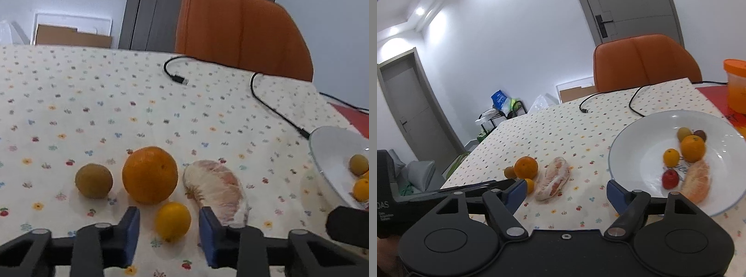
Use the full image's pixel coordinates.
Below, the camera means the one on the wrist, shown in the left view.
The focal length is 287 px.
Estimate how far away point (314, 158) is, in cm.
25.1
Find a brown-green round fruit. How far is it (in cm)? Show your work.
Location: (94, 181)
Edge pixels: (74, 178), (113, 184)
Size in pixels = sqrt((113 - 74)**2 + (184 - 178)**2) = 39 px
Physical size ~ 2.9 cm
Distance = focal length * physical size / size in pixels = 287 * 2.9 / 39 = 21.3 cm
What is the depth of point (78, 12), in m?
1.47
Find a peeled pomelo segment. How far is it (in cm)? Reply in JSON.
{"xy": [218, 193], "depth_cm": 21.8}
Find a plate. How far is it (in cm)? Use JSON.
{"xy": [328, 154], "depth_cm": 30.6}
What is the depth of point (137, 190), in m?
0.20
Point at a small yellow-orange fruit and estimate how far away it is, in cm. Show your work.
Location: (173, 222)
Edge pixels: (162, 240), (182, 203)
Size in pixels = sqrt((182 - 162)**2 + (240 - 203)**2) = 42 px
Physical size ~ 2.8 cm
Distance = focal length * physical size / size in pixels = 287 * 2.8 / 42 = 19.1 cm
